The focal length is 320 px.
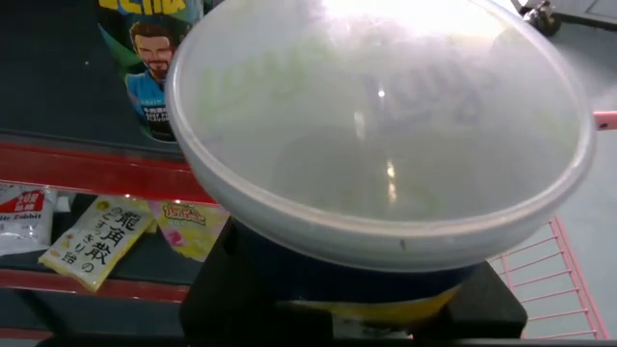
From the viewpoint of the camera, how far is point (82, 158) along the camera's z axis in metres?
0.259

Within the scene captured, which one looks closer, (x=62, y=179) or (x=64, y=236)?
(x=62, y=179)

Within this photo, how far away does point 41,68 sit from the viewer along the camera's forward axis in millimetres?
300

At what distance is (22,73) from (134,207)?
1.305ft

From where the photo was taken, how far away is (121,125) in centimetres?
27.0

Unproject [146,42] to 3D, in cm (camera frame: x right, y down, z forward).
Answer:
(-9.7, -8.0, 19.0)

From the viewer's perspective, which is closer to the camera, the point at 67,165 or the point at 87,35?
the point at 67,165

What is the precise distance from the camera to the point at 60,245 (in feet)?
1.922

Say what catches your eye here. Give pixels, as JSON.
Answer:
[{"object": "clear lid", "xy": [380, 145]}]

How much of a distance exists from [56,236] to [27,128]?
0.463 metres

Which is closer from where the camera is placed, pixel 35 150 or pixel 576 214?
pixel 35 150

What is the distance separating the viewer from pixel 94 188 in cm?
27.5

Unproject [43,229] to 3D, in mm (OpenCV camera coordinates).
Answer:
(-497, 99, 599)

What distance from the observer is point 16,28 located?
33.1 centimetres

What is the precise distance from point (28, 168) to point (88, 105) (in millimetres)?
69

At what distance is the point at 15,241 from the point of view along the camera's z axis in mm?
587

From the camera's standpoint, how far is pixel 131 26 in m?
0.181
